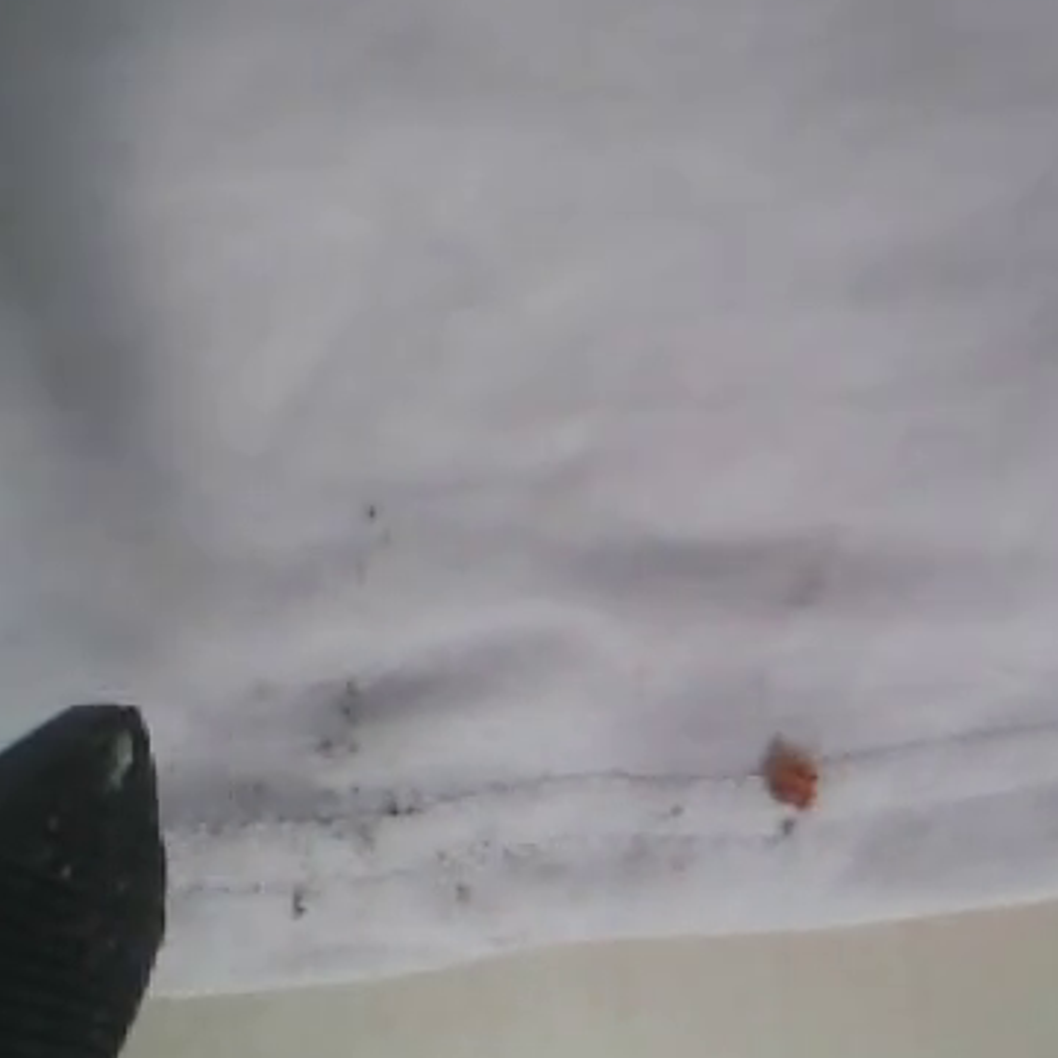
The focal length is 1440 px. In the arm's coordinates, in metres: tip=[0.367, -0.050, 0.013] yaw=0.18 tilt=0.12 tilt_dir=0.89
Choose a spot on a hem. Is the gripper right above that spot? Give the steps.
Hem: pixel (536, 853)
Spot straight below the gripper: (611, 634)
Error right in the picture ≈ -0.007 m
Error up in the picture ≈ -0.024 m
Picture right, in the arm's axes = (cos(yaw), sin(yaw)) = (cos(0.18), sin(0.18)) = (0.984, 0.179)
Picture up, in the arm's axes = (-sin(yaw), cos(yaw)) = (-0.179, 0.984)
Move = error right × picture right + error up × picture up = -0.007 × (0.984, 0.179) + (-0.024) × (-0.179, 0.984) = (-0.003, -0.025) m
New position = tip + move = (0.367, -0.050) + (-0.003, -0.025) = (0.364, -0.075) m
Distance to move = √((-0.003)² + (-0.025)²) = 0.025 m
Lined up (within 0.02 m)? 0.025 ≥ 0.02, so no
